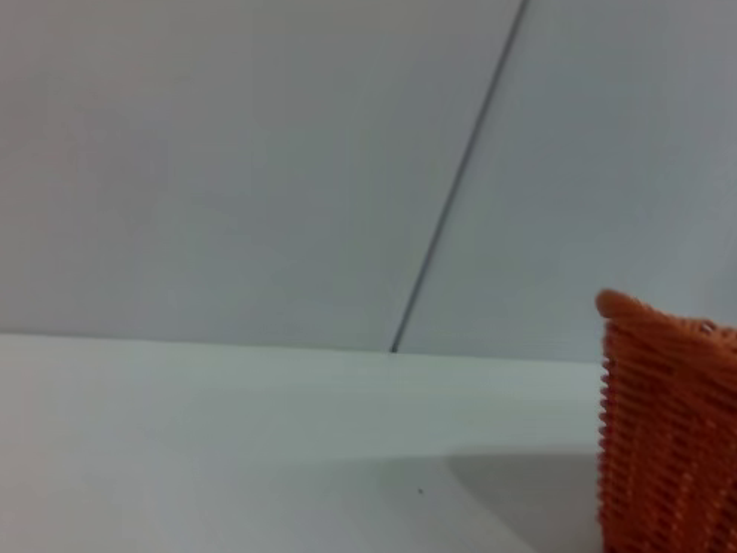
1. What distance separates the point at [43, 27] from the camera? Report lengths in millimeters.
331mm
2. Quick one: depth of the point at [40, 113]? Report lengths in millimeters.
344mm
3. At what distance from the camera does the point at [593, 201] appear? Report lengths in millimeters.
555mm
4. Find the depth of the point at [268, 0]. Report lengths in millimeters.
376mm
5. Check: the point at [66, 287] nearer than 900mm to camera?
Yes
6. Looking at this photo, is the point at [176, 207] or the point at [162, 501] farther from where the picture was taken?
The point at [176, 207]
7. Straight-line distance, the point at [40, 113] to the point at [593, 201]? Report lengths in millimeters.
335mm
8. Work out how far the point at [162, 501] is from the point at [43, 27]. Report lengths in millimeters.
177mm
